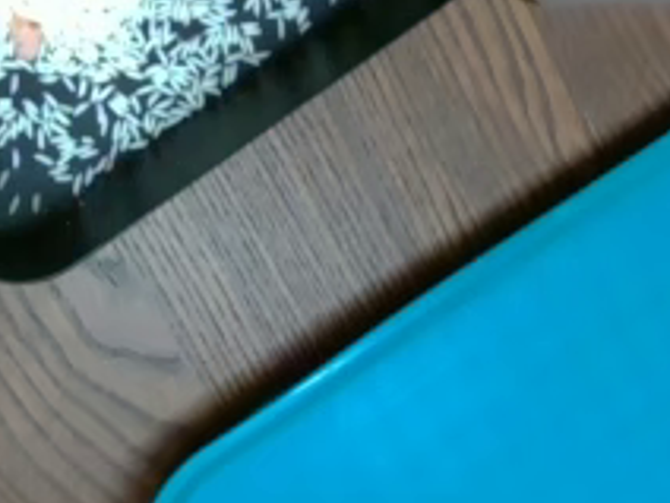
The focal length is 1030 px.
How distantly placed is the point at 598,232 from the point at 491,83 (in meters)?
0.067

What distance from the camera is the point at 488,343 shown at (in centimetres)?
37.7

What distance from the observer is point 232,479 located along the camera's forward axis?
345 mm

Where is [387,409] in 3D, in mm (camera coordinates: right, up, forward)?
(16, -54, 365)

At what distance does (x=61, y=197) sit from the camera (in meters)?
0.308

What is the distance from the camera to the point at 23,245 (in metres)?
0.303

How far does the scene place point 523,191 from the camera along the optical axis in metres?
0.376

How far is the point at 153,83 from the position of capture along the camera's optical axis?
315mm

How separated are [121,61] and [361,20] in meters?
0.080

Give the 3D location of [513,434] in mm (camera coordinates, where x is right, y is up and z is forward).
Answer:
(59, -64, 386)

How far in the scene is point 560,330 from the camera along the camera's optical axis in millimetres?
388

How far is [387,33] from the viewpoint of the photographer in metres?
0.340

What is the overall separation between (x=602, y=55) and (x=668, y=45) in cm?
2.6

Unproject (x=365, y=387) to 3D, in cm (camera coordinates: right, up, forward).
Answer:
(0.8, -4.6, 36.1)

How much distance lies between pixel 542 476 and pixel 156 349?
0.150m

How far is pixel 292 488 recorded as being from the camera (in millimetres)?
354
